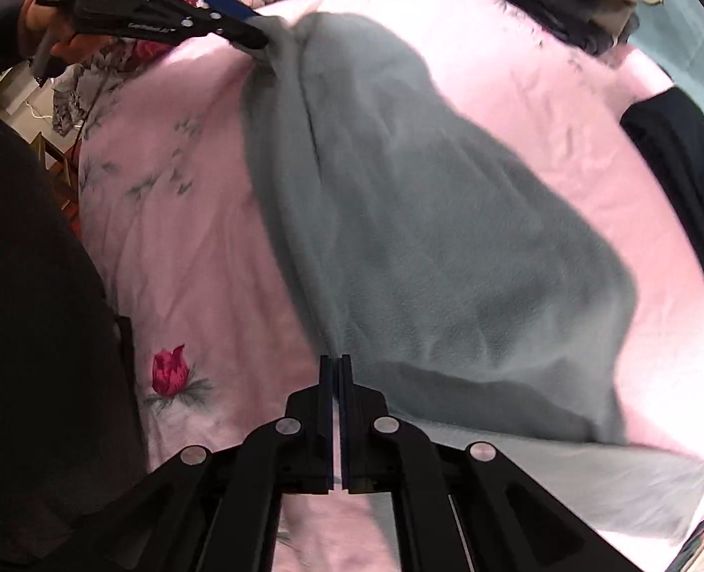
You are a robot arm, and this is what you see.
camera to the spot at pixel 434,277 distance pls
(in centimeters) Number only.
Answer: 15.9
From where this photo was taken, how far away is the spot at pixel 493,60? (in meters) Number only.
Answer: 0.227
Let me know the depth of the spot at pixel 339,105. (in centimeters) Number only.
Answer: 18.5
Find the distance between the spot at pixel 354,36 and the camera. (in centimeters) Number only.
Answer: 20.1
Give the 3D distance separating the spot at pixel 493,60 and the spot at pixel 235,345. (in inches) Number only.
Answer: 13.4
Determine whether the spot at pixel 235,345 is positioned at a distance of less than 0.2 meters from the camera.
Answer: Yep.
